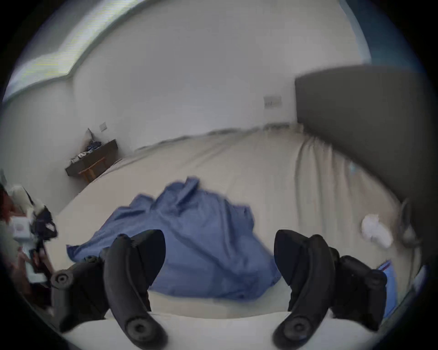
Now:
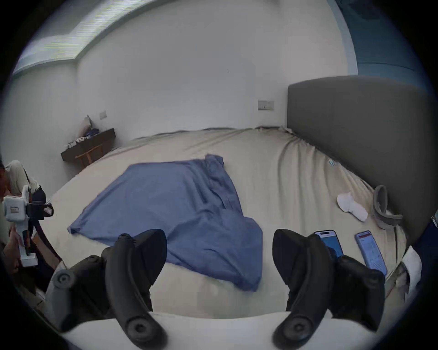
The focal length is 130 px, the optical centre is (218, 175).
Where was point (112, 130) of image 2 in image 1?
[114, 141]
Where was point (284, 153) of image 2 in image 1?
[299, 159]
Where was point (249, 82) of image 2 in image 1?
[252, 77]
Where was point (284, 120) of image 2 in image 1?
[294, 115]
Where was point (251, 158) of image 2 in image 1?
[263, 170]
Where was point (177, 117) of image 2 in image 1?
[178, 123]
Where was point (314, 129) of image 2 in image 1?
[328, 127]
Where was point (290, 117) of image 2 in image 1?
[300, 112]
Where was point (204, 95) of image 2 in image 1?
[204, 97]
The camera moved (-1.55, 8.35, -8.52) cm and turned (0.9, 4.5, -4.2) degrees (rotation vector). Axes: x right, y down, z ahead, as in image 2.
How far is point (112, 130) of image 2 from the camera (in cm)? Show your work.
In image 1: (114, 141)
Lens distortion: too large to triangulate
Estimated depth ≈ 137.9 cm
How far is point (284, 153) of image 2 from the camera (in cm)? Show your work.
In image 1: (299, 159)
Lens distortion: too large to triangulate
Estimated depth ≈ 66.5 cm
